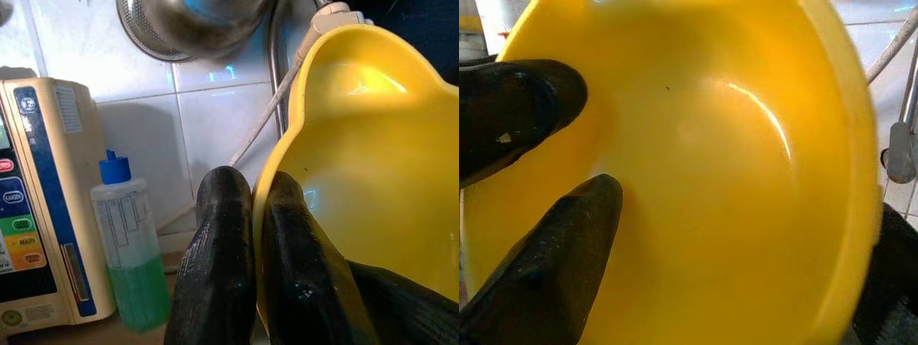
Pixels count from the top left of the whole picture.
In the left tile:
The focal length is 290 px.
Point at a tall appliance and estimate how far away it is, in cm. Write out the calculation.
Position in the image: (35, 208)
Edges: (58, 79), (58, 325)
Size in the image = 325 - 79 = 246 px
True size ≈ 26.5 cm
Depth = focal length * true size / size in the image = 290 * 26.5 / 246 = 31.2 cm
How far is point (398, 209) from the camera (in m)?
0.143
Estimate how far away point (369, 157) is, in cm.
14.1
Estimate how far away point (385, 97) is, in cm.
12.5
